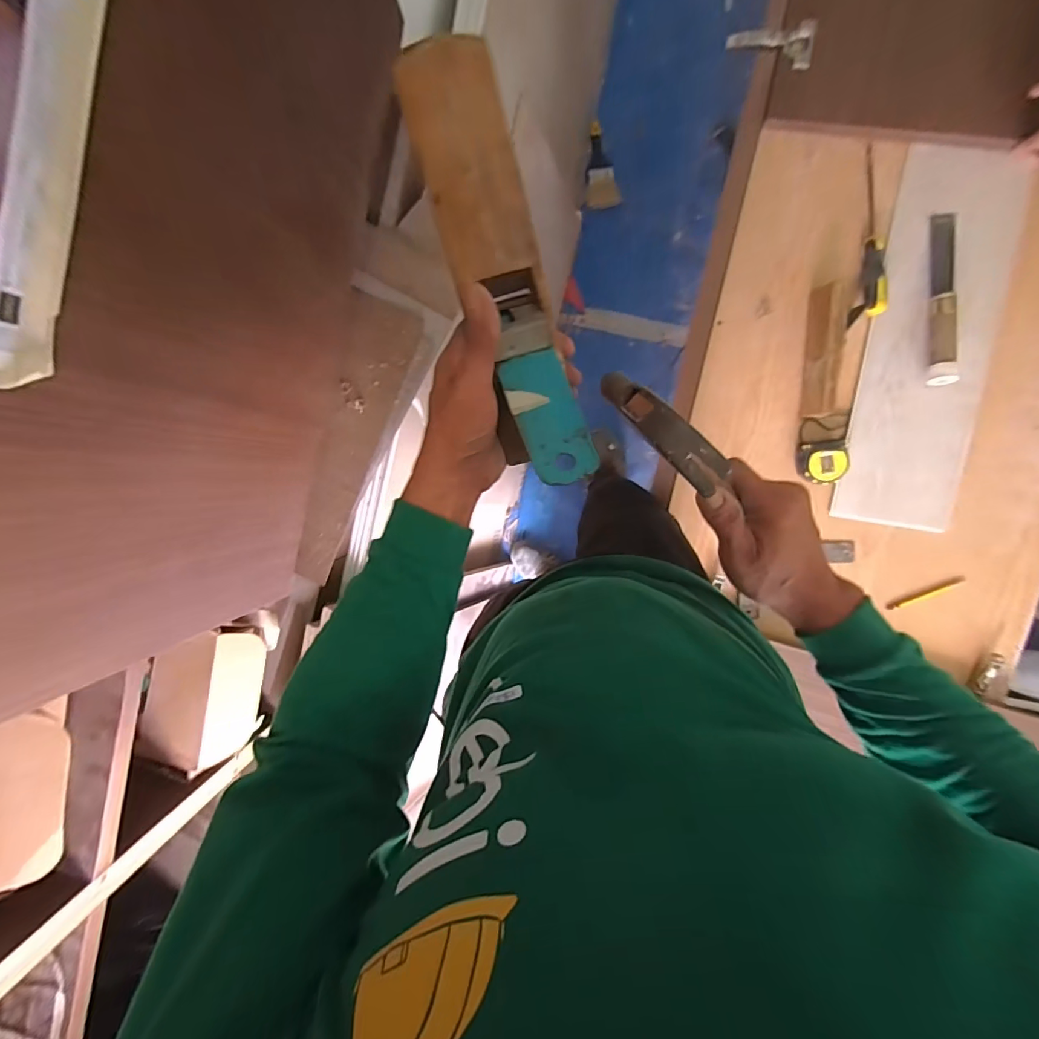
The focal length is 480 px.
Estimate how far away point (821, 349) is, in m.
0.710
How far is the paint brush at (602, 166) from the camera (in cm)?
133.4
